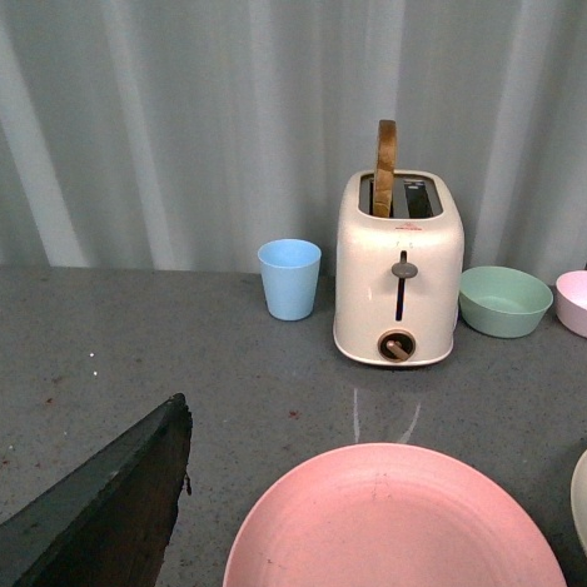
The gripper's remaining advance to be level with the toaster is 36.0 cm.
I need to move sideways to line up with the toaster, and the move is 3.8 cm right.
Ignoring sideways offset, the pink plate at <382, 520> is ahead of the fingertips along the gripper's pointing direction by 18.4 cm.
In tool coordinates, the vertical delta from the gripper's pointing axis to the pink plate at <382, 520> is 27.8 cm down.
